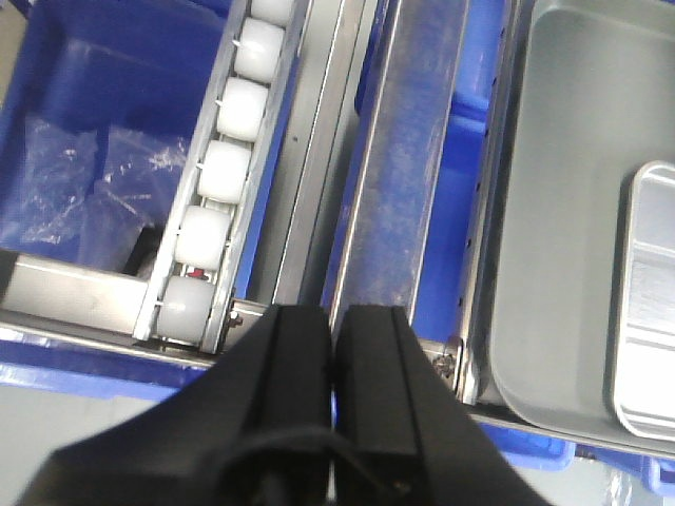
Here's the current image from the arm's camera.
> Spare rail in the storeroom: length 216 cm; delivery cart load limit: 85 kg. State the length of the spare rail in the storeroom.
216 cm
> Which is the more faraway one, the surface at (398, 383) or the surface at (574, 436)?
The surface at (574, 436)
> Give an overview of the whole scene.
The view looks down on a metal frame with several rails running roughly from top to bottom, one of them holding a row of white rollers. Blue surfaces and clear plastic are on the left, and grey trays are on the right. The dark, blurry gripper reaches in from the bottom edge.
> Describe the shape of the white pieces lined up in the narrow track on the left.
They are short, rounded cylinders, like small rollers.
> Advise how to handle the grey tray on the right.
Grip its rim and keep it level.
